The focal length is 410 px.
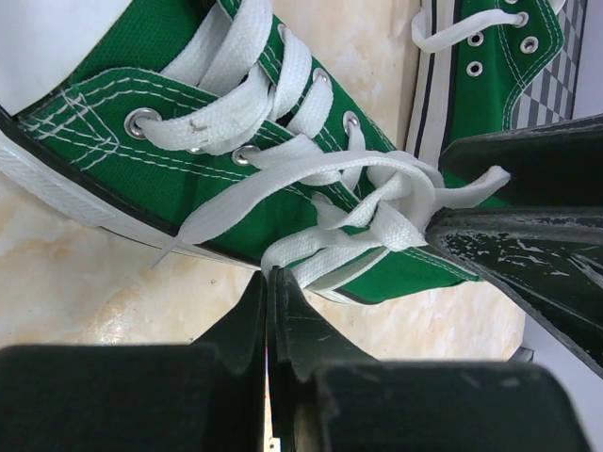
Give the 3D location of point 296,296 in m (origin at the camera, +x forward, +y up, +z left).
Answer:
(0.118, -0.020, 0.002)

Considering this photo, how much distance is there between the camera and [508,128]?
0.856ft

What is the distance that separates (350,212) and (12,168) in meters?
0.097

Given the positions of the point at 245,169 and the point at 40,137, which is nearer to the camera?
the point at 40,137

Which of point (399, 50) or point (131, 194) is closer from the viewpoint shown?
point (131, 194)

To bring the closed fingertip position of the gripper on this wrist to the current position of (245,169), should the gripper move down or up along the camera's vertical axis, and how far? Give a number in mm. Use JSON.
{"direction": "up", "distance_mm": 37}

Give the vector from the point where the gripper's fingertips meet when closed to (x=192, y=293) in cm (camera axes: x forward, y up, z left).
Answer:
(2.0, -0.9, 3.6)

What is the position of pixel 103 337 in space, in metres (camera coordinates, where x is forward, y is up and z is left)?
(0.141, -0.040, 0.071)

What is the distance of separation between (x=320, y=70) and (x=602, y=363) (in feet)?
0.408

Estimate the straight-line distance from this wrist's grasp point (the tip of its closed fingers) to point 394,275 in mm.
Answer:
74

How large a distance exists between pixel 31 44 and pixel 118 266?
0.081 meters

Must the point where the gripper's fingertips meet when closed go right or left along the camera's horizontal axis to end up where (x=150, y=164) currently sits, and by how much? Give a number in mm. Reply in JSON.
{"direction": "left", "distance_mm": 32}

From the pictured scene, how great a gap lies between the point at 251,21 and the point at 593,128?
0.103 metres

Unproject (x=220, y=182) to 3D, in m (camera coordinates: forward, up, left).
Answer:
(0.127, 0.014, 0.026)

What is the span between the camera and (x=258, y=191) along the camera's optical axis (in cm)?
12.1

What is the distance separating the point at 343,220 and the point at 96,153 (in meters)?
0.076

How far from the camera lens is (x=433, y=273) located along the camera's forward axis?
205 mm

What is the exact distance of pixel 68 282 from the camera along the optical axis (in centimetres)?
12.9

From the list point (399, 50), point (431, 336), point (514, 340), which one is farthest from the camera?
point (514, 340)

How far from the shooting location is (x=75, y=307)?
0.132 m

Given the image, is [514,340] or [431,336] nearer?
[431,336]

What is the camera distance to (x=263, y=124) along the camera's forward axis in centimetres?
11.4

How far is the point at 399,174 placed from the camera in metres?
0.130

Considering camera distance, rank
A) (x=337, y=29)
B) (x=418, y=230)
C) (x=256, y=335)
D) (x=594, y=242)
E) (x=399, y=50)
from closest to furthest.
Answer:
(x=256, y=335), (x=594, y=242), (x=418, y=230), (x=337, y=29), (x=399, y=50)

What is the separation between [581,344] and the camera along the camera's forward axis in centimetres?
13.0

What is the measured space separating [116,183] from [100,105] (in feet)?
0.075

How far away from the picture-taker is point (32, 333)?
0.123m
